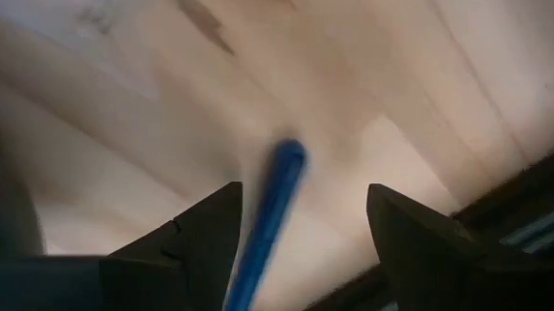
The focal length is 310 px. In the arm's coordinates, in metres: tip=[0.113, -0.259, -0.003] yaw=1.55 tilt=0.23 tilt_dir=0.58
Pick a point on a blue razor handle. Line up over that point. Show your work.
Blue razor handle: at (270, 218)
Going straight down, the gripper lands at: (305, 174)
Gap right in the picture ~ -0.015 m
Gap up in the picture ~ -0.013 m
Picture right, in the arm's axes = (cos(yaw), sin(yaw)) = (cos(1.55), sin(1.55)) = (0.021, 1.000)
Picture up, in the arm's axes = (-sin(yaw), cos(yaw)) = (-1.000, 0.021)
Move = gap right * picture right + gap up * picture up = -0.015 * (0.021, 1.000) + (-0.013) * (-1.000, 0.021) = (0.013, -0.015) m
New position = tip + move = (0.113, -0.259) + (0.013, -0.015) = (0.126, -0.274) m
Distance to move = sqrt(0.013**2 + (-0.015)**2) = 0.01985 m
Already lined up (within 0.02 m)? 0.01985 < 0.02, so yes
